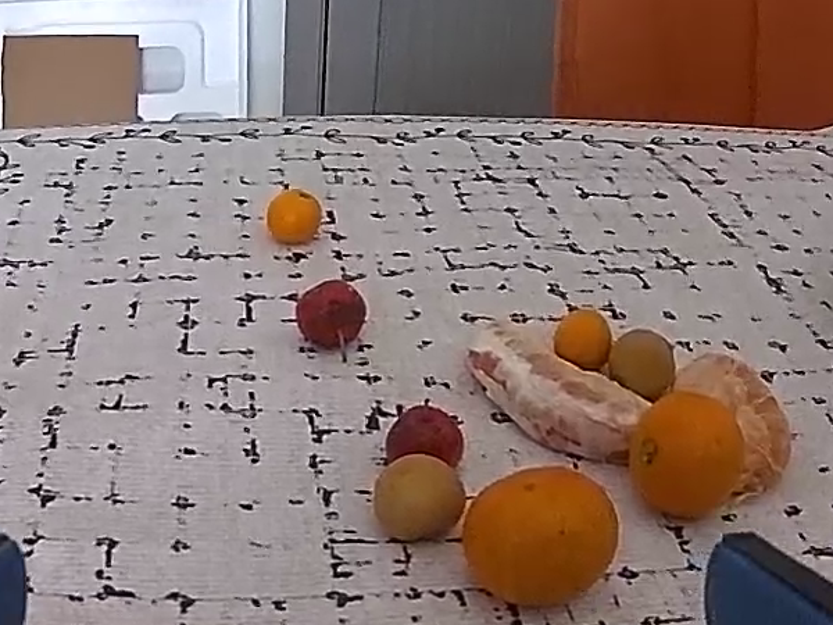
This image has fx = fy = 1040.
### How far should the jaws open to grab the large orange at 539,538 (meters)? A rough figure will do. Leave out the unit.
0.04

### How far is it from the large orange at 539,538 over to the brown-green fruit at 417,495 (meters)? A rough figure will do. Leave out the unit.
0.04

